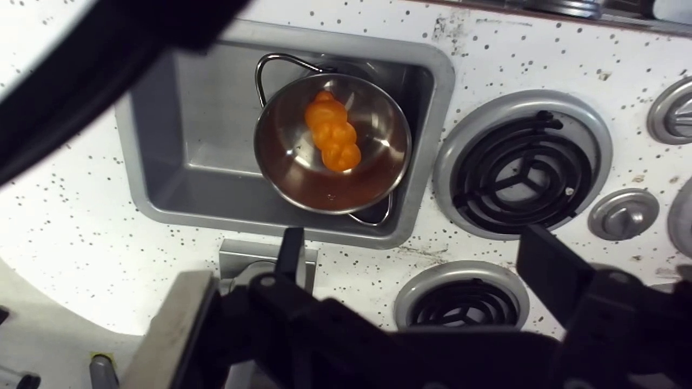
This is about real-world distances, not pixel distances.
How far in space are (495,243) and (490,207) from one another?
0.168ft

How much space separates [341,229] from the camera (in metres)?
0.362

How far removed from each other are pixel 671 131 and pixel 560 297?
25.7cm

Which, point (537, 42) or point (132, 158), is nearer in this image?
point (537, 42)

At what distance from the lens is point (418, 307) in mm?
401

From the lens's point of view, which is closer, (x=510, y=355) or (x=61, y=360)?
(x=510, y=355)

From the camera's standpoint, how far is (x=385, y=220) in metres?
0.371

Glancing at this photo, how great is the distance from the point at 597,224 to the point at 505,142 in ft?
0.422

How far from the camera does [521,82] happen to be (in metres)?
0.291

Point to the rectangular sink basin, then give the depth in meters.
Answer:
[216,200], 0.381 meters

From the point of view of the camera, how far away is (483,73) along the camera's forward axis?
11.33 inches

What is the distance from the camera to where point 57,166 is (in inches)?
13.46

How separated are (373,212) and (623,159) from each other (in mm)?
209

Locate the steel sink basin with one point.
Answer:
(292, 178)

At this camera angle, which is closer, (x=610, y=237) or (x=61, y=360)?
(x=610, y=237)

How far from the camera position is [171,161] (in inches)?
15.11

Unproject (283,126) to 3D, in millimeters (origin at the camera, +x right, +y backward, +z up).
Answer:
(-54, -342, 59)

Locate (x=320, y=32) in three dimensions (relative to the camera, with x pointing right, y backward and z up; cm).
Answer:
(-1.7, -27.1, 11.1)

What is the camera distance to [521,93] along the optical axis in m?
0.293
